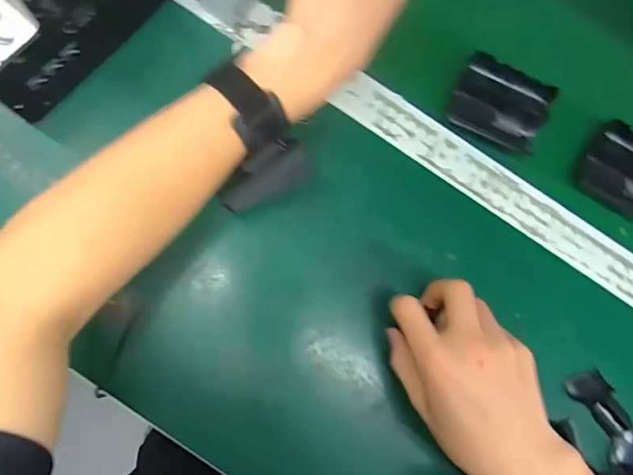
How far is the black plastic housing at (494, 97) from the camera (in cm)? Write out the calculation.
Edge pixels: (455, 82), (543, 126)
True size ≈ 8.6 cm
Size in the image = √((543 − 455)² + (126 − 82)²) = 98 px
Focal length ≈ 470 px
Depth = focal length × true size / size in the image = 470 × 8.6 / 98 = 41.2 cm
